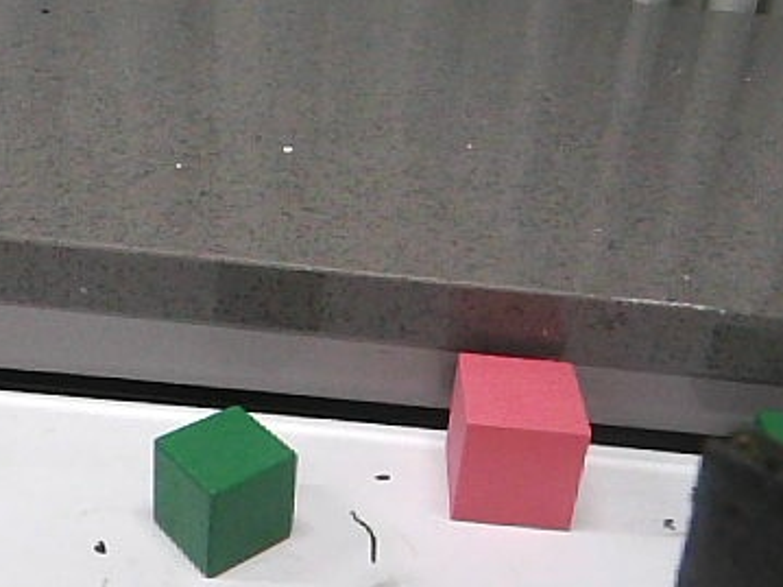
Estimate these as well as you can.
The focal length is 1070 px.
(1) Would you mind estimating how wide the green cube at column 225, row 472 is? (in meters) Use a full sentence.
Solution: The real width of the green cube at column 225, row 472 is roughly 0.075 meters.
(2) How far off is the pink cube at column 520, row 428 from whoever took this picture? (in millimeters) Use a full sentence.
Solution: Measured from the camera, the pink cube at column 520, row 428 is 502 millimeters away.
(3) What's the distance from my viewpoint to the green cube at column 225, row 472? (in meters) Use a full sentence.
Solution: The green cube at column 225, row 472 lies at roughly 0.473 meters from the camera.
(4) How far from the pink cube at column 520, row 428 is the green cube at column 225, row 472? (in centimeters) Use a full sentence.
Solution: The distance from the green cube at column 225, row 472 to the pink cube at column 520, row 428 is 13.9 centimeters.
